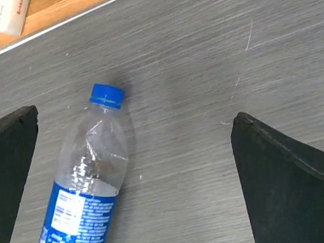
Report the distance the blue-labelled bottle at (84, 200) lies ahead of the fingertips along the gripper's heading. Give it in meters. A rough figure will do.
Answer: 0.02 m
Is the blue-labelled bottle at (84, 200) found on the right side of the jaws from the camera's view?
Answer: Nope
